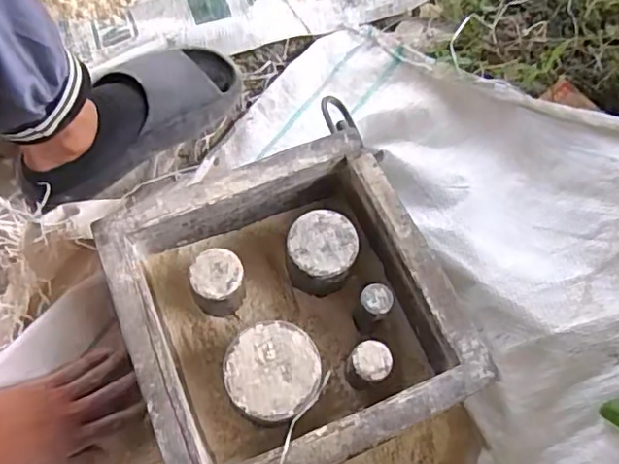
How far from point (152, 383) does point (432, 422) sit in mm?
256

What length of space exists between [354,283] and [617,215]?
236mm

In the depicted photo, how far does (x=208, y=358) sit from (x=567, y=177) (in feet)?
1.21

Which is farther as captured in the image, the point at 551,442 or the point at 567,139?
the point at 567,139

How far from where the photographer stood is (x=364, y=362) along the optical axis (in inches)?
17.33

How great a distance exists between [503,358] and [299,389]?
0.600 feet

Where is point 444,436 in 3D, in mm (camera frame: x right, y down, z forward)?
(123, 187, 525)

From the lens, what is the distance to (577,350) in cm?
46.4

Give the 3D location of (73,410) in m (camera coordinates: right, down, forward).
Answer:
(-0.204, 0.154, 0.498)

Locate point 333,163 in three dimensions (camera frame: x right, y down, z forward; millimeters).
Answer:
(21, -60, 507)

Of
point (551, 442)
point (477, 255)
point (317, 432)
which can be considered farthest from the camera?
point (477, 255)

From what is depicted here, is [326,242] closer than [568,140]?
Yes

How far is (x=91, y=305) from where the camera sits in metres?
0.54

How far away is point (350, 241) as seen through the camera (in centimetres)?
47.7

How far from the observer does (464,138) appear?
23.70 inches

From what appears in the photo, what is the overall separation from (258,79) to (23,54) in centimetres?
31.2

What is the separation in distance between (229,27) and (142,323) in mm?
391

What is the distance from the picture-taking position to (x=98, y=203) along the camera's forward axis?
0.57 m

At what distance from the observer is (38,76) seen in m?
0.42

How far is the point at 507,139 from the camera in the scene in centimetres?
58.2

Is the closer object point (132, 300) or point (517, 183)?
point (132, 300)

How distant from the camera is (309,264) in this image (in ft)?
1.54

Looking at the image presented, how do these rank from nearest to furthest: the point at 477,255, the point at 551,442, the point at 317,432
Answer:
the point at 317,432 < the point at 551,442 < the point at 477,255
